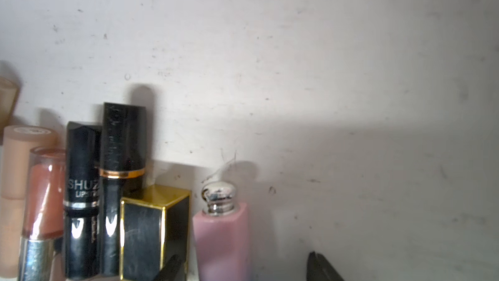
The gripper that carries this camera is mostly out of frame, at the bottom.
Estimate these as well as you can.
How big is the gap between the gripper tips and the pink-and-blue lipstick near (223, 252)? 1.5 cm
